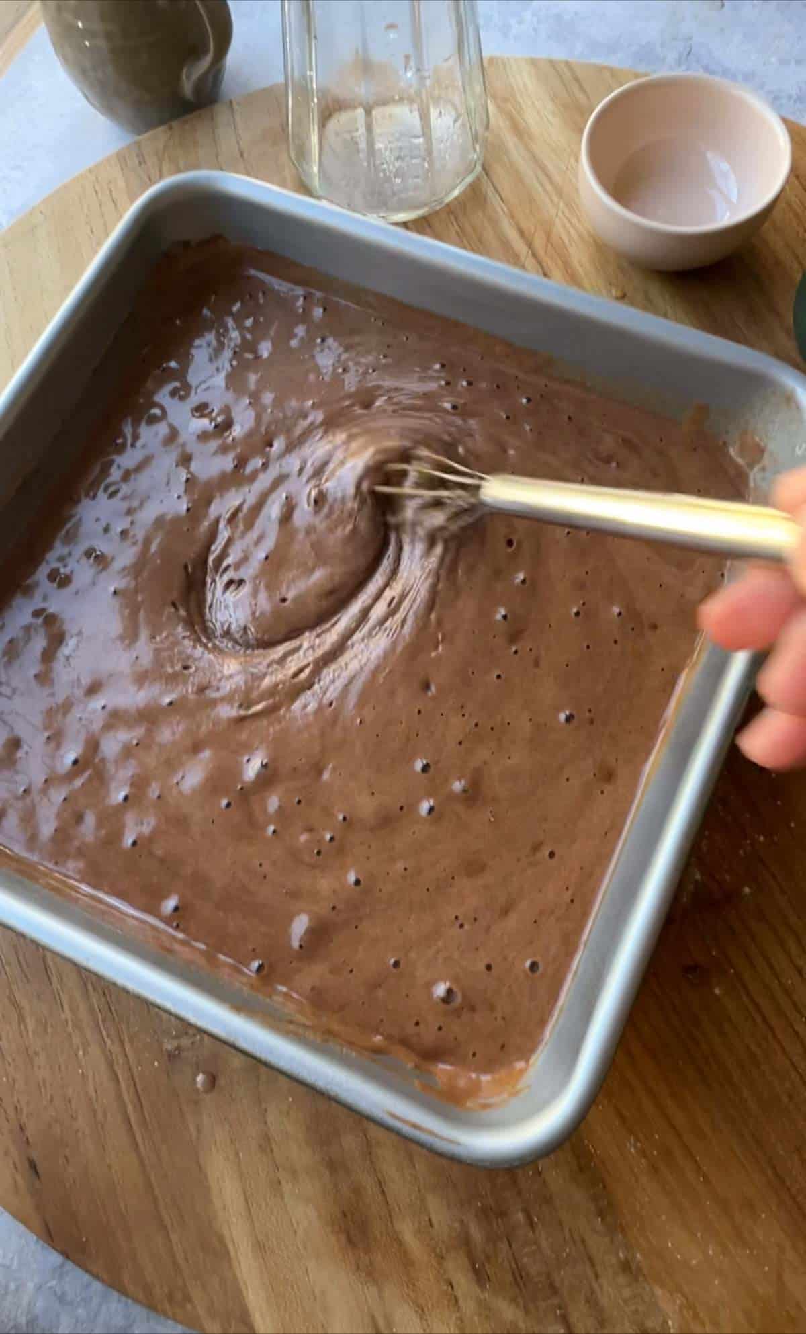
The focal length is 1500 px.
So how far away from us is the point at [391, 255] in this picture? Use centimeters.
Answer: approx. 45.0 cm
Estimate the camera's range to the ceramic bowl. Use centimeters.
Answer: approx. 49.0 cm
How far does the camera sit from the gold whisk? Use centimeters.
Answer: approx. 36.2 cm
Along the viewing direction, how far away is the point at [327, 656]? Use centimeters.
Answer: approx. 43.3 cm
